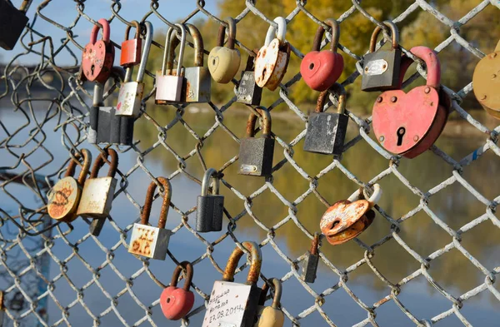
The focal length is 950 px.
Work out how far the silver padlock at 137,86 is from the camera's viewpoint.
1284 mm
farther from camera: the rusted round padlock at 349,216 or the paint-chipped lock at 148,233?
The paint-chipped lock
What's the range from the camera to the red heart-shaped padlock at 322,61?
1063 mm
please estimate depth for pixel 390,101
1029 mm
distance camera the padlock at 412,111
1006 mm
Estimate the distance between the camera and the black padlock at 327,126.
1087 mm
